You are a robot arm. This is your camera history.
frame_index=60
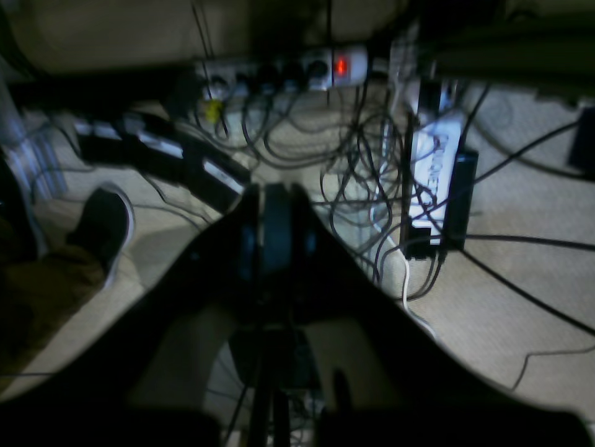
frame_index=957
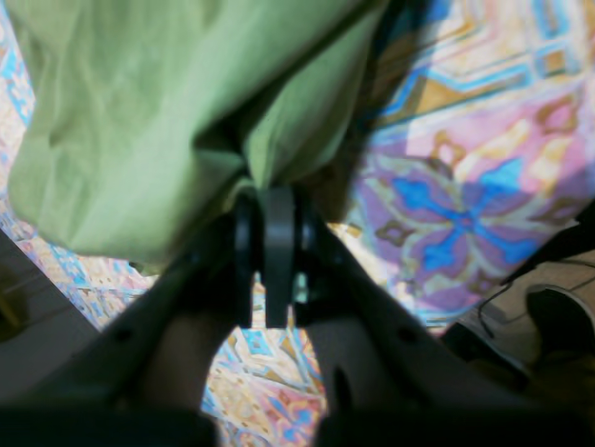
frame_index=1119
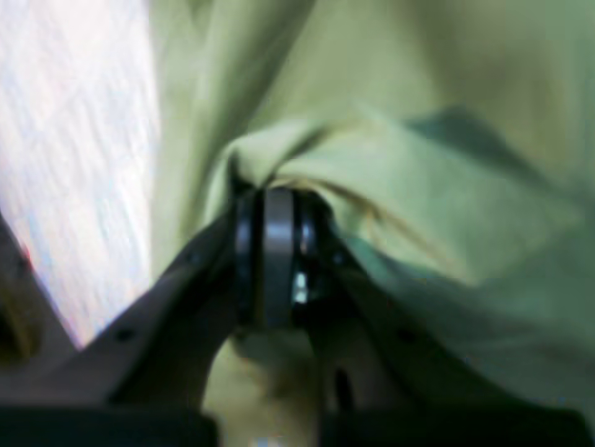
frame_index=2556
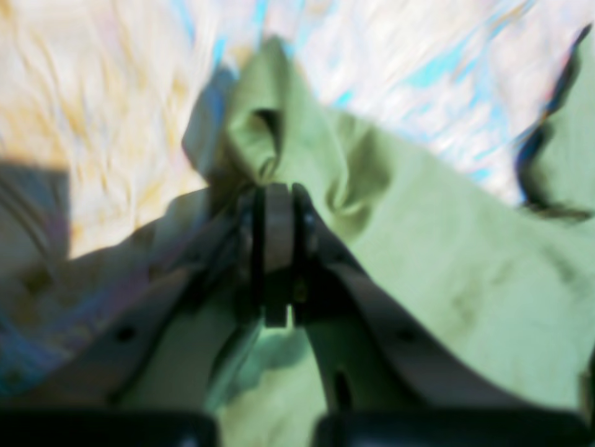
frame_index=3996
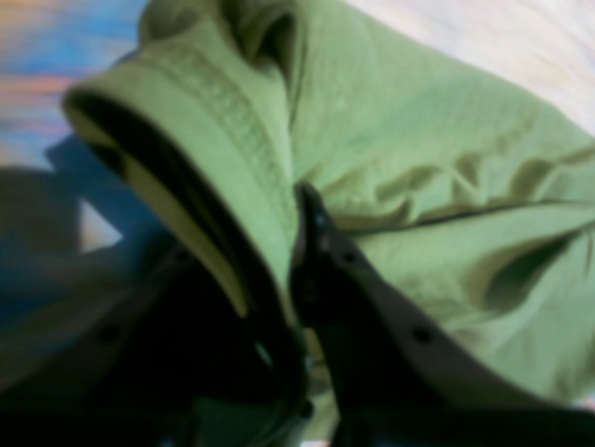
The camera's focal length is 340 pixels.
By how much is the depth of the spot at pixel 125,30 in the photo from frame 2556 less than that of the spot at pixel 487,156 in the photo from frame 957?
0.9 inches
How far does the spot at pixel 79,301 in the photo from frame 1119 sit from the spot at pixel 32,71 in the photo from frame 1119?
14.4 inches
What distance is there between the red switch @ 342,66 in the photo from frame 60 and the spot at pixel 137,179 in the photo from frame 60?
12.7 inches
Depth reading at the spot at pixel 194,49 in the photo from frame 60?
15.9 inches
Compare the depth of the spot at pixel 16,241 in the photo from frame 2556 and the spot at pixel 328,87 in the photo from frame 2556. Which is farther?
the spot at pixel 328,87 in the photo from frame 2556
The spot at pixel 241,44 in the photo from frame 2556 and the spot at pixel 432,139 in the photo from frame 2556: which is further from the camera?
the spot at pixel 432,139 in the photo from frame 2556
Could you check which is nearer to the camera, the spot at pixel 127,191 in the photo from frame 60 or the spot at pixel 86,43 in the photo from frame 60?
the spot at pixel 86,43 in the photo from frame 60
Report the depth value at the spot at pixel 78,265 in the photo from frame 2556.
4.2 inches
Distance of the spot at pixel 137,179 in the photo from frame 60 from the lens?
19.0 inches
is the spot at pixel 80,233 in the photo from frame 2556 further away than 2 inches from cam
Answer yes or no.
yes
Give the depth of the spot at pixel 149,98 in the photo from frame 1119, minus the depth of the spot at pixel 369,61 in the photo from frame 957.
4.2 inches
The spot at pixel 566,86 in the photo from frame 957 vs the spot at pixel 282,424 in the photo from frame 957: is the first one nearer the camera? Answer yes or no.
yes
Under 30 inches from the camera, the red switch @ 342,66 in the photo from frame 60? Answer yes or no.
yes
